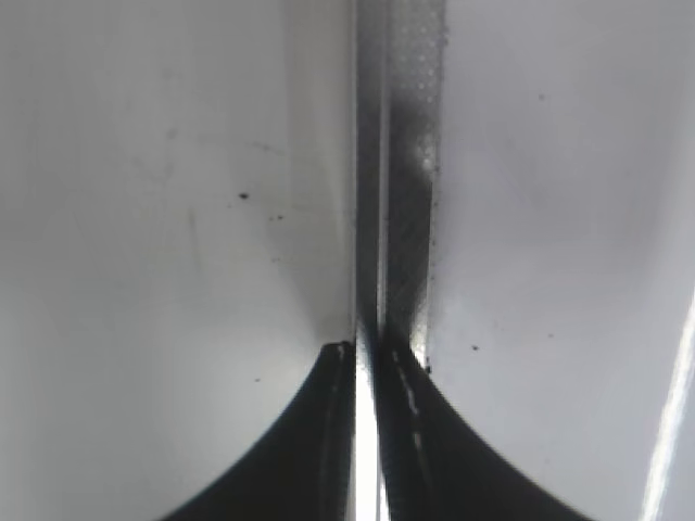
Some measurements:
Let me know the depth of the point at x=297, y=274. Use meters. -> 0.113 meters.
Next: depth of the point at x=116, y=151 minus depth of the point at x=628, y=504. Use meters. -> -0.028 meters.
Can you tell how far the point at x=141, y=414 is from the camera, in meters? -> 0.126 meters.
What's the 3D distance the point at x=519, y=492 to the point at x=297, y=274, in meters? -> 0.061 meters.
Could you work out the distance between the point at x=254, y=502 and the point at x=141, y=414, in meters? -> 0.072 meters.
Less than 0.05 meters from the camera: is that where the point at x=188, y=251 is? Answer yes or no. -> No.
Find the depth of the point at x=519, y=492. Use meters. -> 0.066 meters.
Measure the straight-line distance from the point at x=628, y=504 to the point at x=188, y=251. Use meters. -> 0.121 meters.
